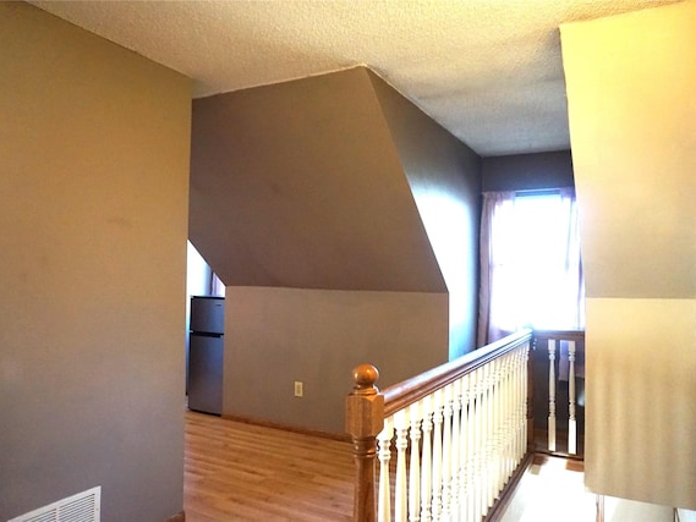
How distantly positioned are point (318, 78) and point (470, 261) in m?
1.95

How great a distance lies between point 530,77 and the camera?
249 centimetres

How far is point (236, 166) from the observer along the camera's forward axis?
331cm

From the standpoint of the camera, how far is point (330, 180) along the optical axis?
310cm

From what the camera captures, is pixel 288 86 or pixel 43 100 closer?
pixel 43 100

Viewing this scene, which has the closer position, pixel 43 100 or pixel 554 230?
pixel 43 100

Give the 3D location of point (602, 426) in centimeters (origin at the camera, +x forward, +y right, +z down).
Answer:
(282, 147, 96)

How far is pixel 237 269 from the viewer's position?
13.8 feet

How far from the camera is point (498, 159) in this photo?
409 centimetres

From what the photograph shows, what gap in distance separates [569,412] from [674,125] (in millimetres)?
2076

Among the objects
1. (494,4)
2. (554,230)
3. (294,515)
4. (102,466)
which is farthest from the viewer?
(554,230)

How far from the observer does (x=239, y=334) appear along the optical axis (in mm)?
4338

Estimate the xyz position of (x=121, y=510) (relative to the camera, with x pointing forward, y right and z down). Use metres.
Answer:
(2.22, -1.01, 1.11)

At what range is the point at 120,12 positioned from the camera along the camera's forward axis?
77.5 inches

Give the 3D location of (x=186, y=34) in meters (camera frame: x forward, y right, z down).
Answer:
(2.13, -0.69, -0.97)

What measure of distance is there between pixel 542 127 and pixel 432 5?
175cm

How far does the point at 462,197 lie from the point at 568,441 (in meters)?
1.91

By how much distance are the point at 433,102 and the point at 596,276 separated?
136cm

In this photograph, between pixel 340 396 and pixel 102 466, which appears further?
pixel 340 396

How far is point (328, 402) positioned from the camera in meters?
3.88

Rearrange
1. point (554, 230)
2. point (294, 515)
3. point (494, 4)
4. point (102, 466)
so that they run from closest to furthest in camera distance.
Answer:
point (494, 4), point (102, 466), point (294, 515), point (554, 230)

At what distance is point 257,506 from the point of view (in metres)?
2.71

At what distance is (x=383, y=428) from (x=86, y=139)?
1.70 meters
